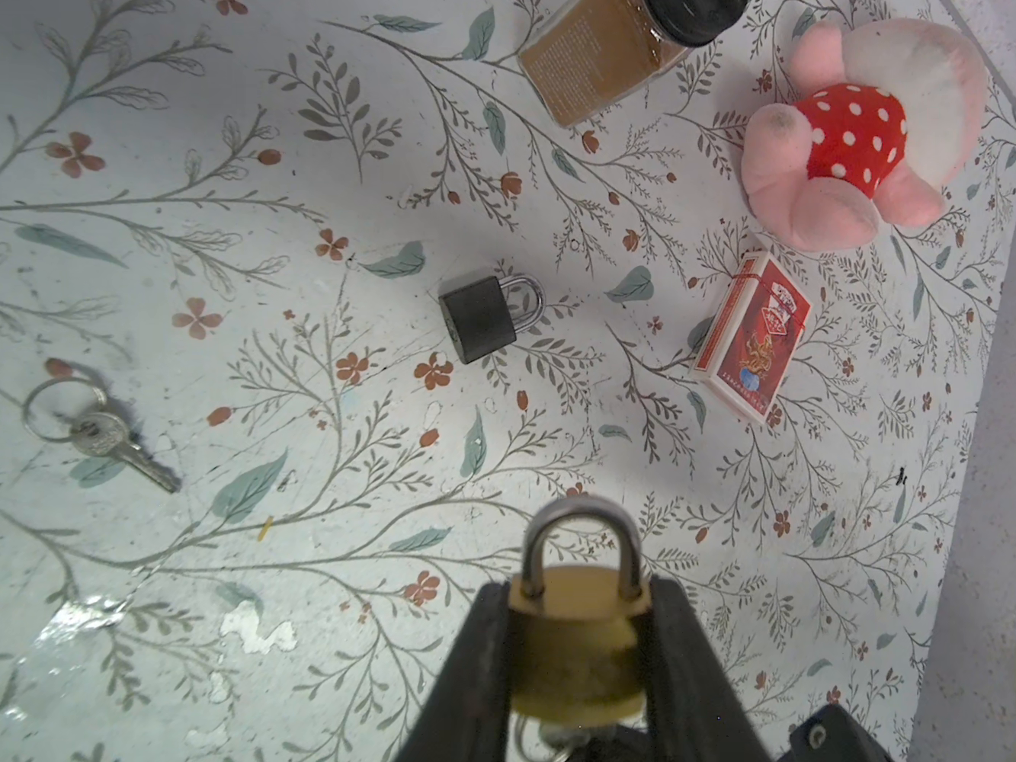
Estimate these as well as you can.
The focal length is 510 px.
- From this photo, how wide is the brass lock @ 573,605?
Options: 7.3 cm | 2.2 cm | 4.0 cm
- 2.2 cm
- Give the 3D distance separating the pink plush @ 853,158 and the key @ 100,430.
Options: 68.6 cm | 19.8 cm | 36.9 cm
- 36.9 cm
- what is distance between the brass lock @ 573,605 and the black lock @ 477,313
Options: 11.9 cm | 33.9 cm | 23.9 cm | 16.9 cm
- 16.9 cm
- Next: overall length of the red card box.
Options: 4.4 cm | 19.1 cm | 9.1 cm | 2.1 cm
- 9.1 cm
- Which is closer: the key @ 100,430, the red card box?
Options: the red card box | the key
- the key
